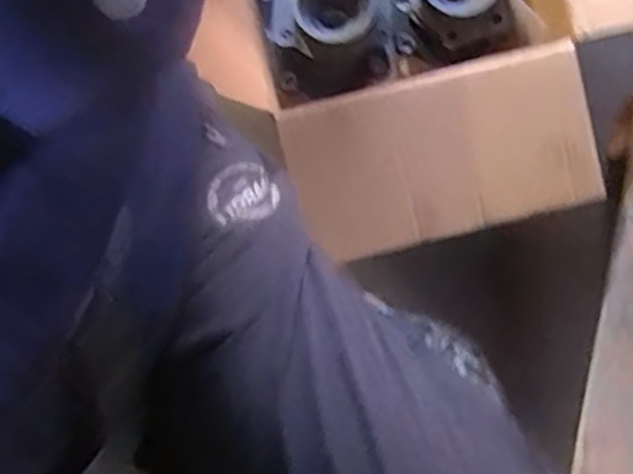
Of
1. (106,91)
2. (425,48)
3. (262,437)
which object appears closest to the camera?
(106,91)

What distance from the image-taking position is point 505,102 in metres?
0.64

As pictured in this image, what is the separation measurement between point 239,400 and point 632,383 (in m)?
0.47

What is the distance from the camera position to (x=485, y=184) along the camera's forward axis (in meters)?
0.65

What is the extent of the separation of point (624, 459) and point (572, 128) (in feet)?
1.01

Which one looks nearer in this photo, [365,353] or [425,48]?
[365,353]

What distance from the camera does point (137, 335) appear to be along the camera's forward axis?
1.138 feet

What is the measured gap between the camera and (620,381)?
70.4 centimetres

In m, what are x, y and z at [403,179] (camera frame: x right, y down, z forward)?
(0.077, -0.051, 0.650)

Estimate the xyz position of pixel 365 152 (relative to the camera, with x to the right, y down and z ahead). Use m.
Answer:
(0.043, -0.075, 0.647)

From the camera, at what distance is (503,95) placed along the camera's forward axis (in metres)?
0.64

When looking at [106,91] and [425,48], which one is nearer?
[106,91]

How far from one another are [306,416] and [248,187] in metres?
0.13

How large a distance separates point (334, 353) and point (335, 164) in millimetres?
300

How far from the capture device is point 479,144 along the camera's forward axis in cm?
64.4

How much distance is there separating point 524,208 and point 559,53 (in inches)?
5.50

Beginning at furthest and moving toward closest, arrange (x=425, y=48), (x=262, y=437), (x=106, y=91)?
(x=425, y=48) → (x=262, y=437) → (x=106, y=91)

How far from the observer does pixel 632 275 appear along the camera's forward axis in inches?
28.17

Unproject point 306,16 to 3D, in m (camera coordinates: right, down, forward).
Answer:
(-0.011, -0.232, 0.770)

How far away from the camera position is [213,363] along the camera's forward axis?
379 millimetres

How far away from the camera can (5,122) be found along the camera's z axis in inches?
8.50

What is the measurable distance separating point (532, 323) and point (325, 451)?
567 millimetres
